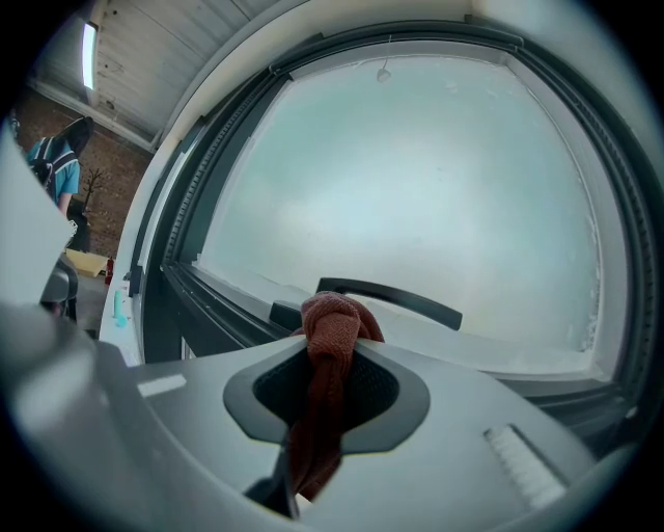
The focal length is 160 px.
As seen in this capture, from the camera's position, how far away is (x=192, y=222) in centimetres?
30.3

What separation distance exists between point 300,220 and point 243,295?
143mm

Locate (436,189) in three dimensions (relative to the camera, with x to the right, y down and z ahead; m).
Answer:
(0.123, -0.085, 0.156)

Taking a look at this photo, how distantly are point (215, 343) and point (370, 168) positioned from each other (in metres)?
0.302

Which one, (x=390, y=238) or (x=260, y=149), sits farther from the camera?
(x=260, y=149)

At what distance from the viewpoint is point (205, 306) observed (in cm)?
16.8

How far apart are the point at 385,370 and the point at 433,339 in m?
0.104

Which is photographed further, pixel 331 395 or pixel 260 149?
pixel 260 149

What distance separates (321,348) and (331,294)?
0.034 metres

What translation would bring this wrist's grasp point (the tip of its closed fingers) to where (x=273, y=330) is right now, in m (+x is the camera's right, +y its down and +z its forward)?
(-0.050, 0.014, 0.034)

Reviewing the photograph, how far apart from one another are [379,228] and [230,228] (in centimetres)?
30.1

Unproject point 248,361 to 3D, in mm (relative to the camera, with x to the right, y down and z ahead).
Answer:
(-40, 47, 62)

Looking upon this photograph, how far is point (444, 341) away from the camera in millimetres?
125

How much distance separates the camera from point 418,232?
0.513ft

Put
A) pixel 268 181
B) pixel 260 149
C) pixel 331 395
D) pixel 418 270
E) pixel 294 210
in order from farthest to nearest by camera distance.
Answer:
pixel 260 149 > pixel 268 181 > pixel 294 210 > pixel 418 270 > pixel 331 395

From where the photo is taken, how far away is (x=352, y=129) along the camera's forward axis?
0.225 meters

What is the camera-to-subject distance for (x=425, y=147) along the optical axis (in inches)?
6.64

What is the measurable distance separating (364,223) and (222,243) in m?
0.303

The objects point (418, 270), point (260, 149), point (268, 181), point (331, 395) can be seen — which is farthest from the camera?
point (260, 149)

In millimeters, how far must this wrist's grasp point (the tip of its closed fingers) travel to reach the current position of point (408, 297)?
69

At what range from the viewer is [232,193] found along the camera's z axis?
33.1cm

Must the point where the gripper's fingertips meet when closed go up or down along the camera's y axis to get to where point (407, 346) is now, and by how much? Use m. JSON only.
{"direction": "down", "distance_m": 0.032}

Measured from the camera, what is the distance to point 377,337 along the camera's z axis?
101 millimetres

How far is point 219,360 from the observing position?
55 millimetres

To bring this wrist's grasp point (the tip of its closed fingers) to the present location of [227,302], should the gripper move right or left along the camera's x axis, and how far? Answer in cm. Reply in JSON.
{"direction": "left", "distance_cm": 12.6}

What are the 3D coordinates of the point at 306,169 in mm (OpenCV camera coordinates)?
(-43, -155, 242)
